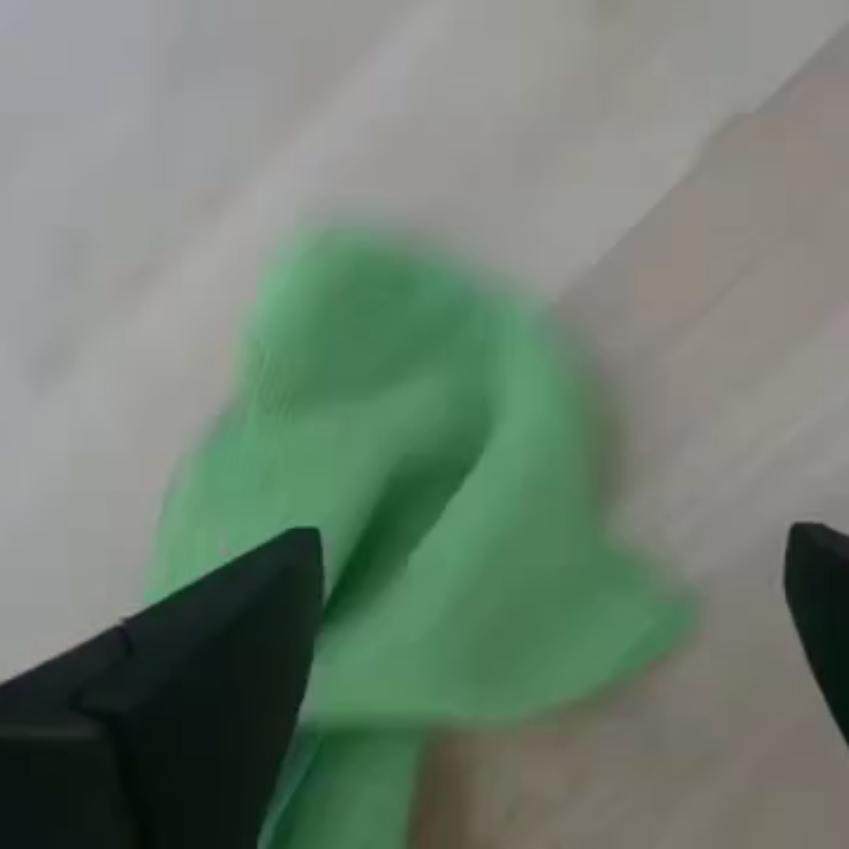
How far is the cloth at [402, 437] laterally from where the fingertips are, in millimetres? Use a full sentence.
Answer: The lateral shift required before the jaws line up with the cloth at [402, 437] is 29 millimetres left.
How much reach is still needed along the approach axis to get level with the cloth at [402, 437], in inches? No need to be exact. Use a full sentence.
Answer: Counting only the direction the gripper points, the cloth at [402, 437] is ahead of the jaw tips by 2 inches.
